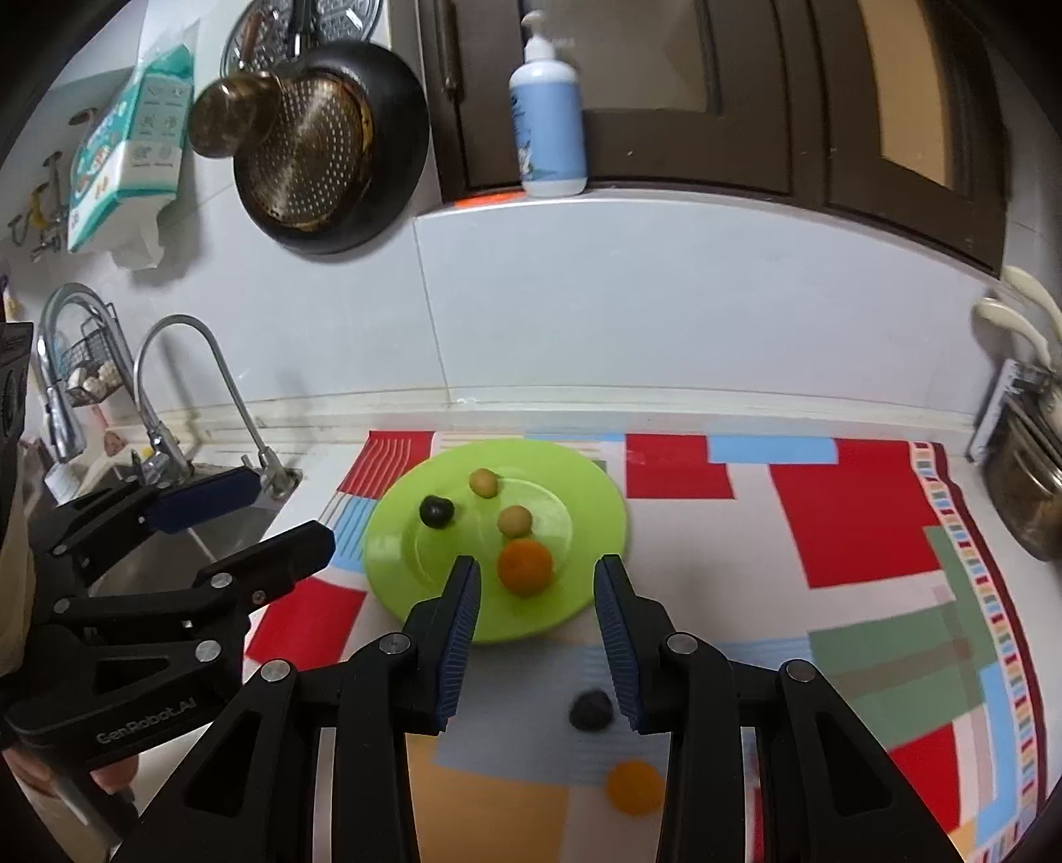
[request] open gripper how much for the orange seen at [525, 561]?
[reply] 0.04 meters
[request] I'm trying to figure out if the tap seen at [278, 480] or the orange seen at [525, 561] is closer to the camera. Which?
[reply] the orange
